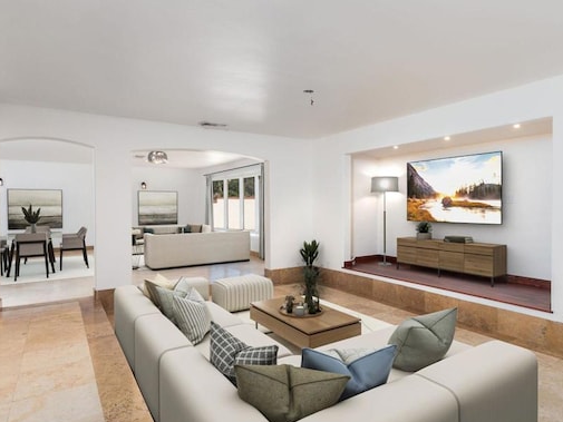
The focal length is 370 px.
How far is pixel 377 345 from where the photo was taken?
2624 mm

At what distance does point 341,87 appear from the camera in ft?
12.8

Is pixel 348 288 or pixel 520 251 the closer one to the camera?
pixel 520 251

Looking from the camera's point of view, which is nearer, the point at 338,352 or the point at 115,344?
the point at 338,352

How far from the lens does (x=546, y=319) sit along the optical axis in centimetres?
364

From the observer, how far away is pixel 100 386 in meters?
2.73

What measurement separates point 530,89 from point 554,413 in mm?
3022

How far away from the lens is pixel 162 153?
7.38 m

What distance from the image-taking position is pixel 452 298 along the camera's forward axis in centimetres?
455

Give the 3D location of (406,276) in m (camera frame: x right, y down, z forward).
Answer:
(1.90, 0.99, 5.53)

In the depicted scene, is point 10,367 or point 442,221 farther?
point 442,221

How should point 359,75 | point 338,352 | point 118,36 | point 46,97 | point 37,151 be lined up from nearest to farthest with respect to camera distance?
point 338,352
point 118,36
point 359,75
point 46,97
point 37,151

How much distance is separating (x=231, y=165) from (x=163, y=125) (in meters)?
5.08

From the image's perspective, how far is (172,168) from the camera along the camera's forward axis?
42.0 ft

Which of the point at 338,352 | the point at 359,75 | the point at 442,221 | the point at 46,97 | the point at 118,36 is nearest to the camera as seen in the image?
the point at 338,352

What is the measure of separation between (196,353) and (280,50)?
2311 mm

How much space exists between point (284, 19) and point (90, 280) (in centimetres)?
619

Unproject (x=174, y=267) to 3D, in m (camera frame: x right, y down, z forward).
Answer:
(-2.27, 1.21, 8.10)

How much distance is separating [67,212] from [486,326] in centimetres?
1113

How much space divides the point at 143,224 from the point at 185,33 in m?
10.8

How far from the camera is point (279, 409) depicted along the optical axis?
150 centimetres

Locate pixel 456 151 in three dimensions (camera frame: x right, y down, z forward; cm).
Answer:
(275, -93, 563)

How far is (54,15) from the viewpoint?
2499 mm
